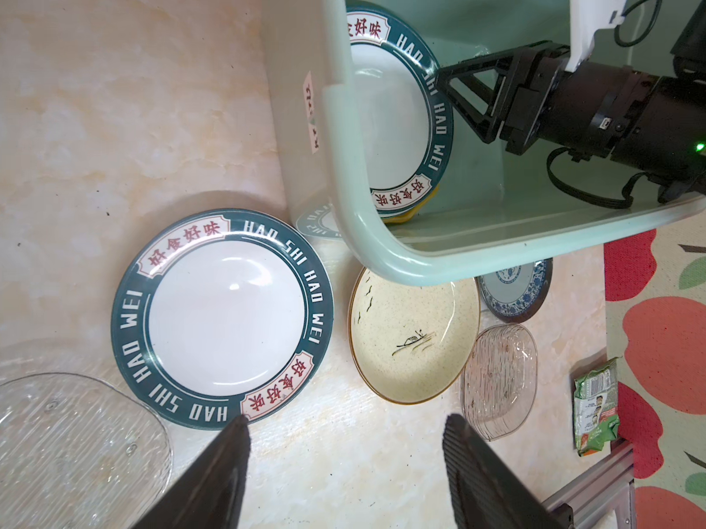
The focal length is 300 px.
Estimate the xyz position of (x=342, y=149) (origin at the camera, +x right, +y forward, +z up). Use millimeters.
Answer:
(-4, 111, 41)

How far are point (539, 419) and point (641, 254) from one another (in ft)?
1.123

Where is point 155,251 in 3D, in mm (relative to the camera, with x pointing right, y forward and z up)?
(-158, 234, 10)

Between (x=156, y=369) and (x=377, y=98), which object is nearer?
(x=156, y=369)

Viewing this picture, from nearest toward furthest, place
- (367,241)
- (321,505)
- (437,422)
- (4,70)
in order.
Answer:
(367,241), (4,70), (321,505), (437,422)

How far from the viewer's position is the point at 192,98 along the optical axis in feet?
0.834

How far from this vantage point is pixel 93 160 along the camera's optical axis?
0.742 feet

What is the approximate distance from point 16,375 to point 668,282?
84.6cm

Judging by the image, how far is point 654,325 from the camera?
1.780 ft

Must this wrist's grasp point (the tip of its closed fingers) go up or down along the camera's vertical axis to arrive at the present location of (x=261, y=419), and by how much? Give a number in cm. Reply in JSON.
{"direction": "down", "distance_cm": 8.4}

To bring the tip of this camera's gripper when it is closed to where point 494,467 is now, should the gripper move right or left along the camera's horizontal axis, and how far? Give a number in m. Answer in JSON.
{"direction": "right", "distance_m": 0.036}

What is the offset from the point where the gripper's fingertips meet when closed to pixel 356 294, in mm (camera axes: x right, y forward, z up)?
(5, 205, 21)

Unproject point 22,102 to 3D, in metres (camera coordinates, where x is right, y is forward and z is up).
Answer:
(-0.239, 0.207, 0.110)

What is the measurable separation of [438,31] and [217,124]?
287 mm

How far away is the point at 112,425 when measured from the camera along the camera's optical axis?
9.43 inches

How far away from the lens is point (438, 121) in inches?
12.77

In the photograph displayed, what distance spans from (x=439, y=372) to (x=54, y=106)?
0.425 m

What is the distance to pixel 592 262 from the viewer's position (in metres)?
0.522

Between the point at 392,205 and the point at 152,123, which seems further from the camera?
the point at 392,205

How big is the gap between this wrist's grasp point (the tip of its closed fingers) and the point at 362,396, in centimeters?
26.1

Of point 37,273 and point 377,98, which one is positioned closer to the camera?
point 37,273

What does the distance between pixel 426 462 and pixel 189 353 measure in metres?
0.311

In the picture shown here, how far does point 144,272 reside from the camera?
0.232m

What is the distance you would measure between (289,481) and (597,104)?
0.408m

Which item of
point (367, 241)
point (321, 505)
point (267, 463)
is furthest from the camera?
point (321, 505)

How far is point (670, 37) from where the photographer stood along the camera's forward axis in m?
0.259

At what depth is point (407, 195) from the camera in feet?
1.034
